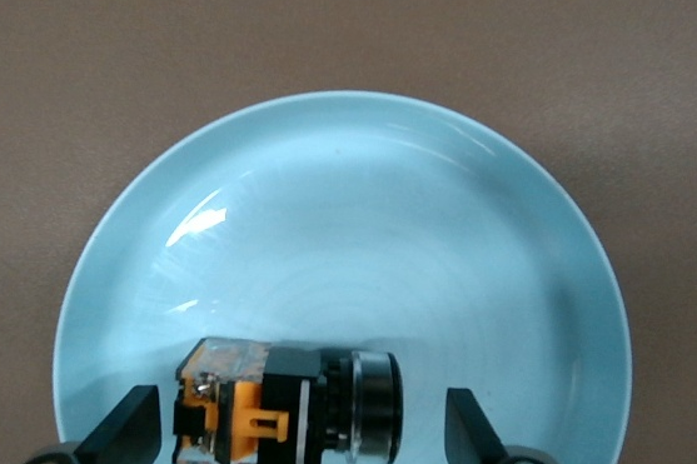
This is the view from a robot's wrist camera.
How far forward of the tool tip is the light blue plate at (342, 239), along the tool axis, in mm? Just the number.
6
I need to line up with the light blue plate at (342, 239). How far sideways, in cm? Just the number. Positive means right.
+1.3
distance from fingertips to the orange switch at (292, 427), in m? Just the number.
0.026
